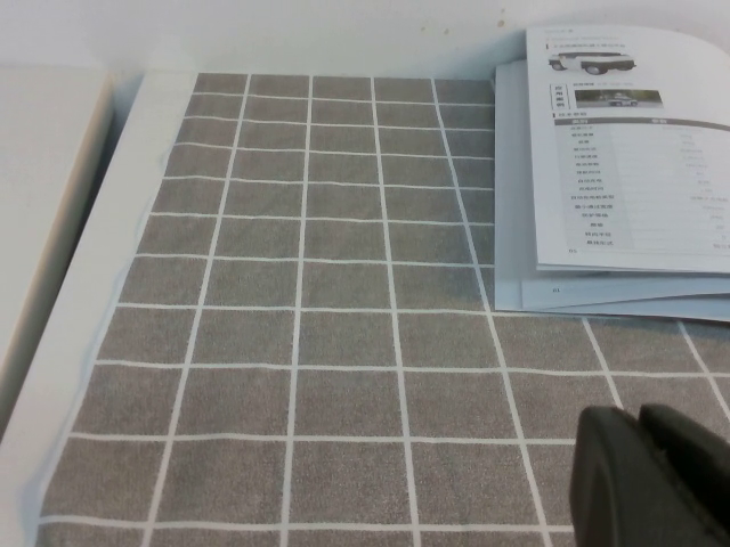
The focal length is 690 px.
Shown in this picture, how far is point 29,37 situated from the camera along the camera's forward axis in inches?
20.66

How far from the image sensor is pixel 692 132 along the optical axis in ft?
1.407

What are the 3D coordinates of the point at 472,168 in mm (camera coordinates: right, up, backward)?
(76, 78, -466)

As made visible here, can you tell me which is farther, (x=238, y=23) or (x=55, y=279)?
(x=238, y=23)

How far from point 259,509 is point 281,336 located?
0.092m

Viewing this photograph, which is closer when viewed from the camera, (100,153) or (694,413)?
(694,413)

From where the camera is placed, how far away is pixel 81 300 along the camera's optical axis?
0.347m

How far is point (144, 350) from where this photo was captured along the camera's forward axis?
1.055 ft

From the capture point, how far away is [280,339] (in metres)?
0.331

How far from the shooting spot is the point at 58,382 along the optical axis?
0.307 m

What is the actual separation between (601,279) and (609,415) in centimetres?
27.0

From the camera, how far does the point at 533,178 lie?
0.412m

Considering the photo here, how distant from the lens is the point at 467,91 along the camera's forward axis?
55.4cm

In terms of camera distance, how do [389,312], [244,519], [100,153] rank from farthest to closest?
[100,153]
[389,312]
[244,519]

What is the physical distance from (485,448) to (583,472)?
187 millimetres

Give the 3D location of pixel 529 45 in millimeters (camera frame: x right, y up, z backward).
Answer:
(127, 180, -523)

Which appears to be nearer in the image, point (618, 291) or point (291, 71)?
point (618, 291)

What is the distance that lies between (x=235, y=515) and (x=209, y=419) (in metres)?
0.047

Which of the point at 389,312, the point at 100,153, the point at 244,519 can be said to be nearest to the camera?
the point at 244,519

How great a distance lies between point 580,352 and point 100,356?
0.226 m

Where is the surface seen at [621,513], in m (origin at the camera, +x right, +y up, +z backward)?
(0.030, -0.026, -0.079)

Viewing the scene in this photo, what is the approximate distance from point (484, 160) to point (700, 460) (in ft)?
1.316

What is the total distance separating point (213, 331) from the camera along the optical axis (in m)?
0.333
